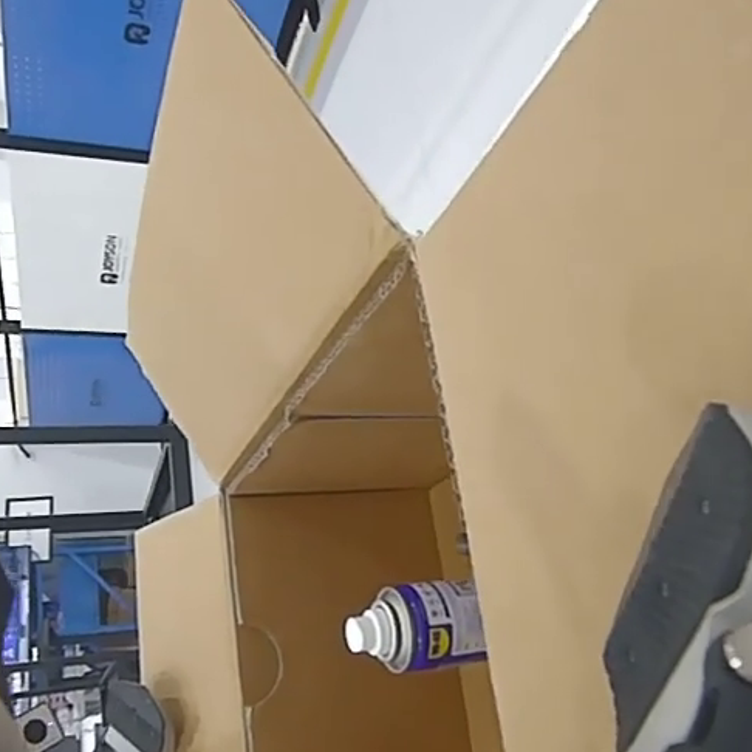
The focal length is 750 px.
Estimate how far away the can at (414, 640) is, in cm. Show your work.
Actual size ≈ 4.3 cm
Edges: (405, 583), (419, 672)
Apparent size = √((419 - 405)² + (672 - 583)²) = 90 px
Depth = focal length · actual size / apparent size = 750 · 4.3 / 90 = 35.8 cm
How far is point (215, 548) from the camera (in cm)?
48.0
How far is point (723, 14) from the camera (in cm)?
11.5
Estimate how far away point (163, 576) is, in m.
0.520
